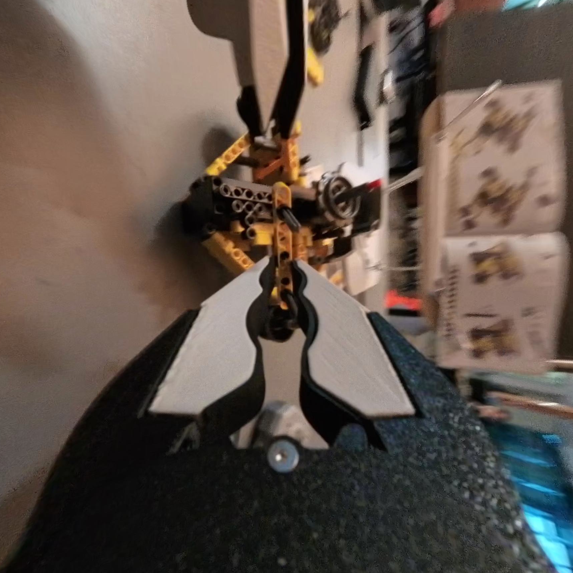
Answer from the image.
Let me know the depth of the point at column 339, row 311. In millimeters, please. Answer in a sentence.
The camera is separated from the point at column 339, row 311 by 95 mm.

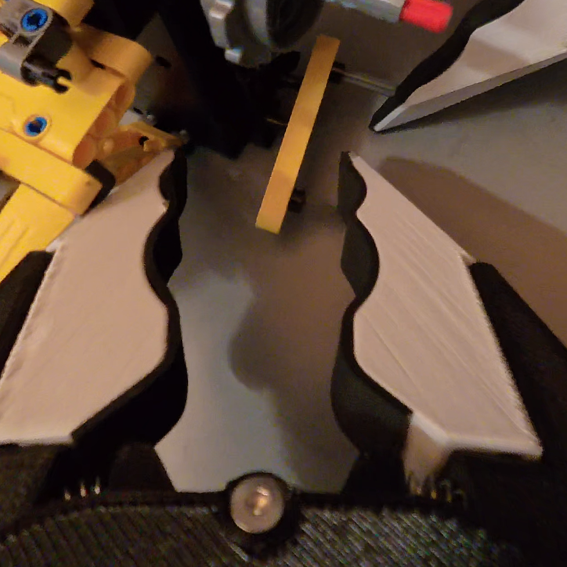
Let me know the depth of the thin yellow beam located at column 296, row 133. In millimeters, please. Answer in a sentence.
The camera is separated from the thin yellow beam located at column 296, row 133 by 144 mm.

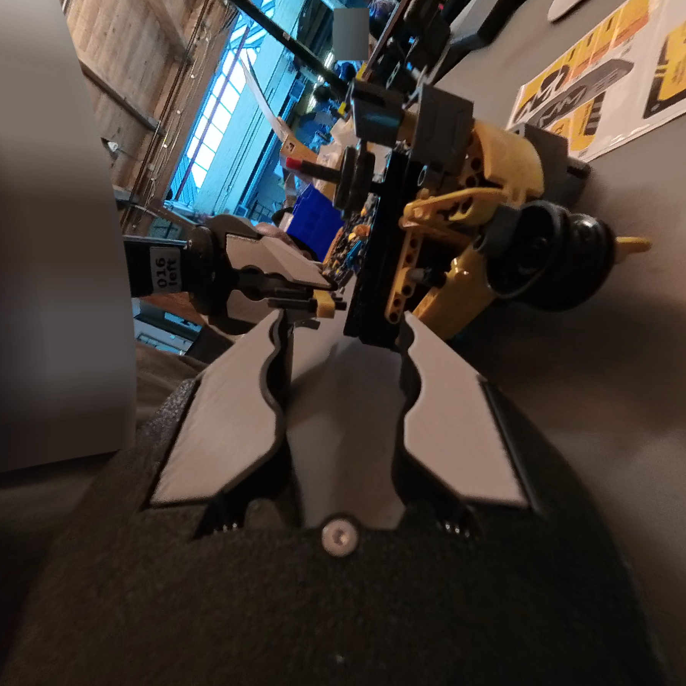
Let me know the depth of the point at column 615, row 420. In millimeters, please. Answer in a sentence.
The camera is separated from the point at column 615, row 420 by 104 mm.

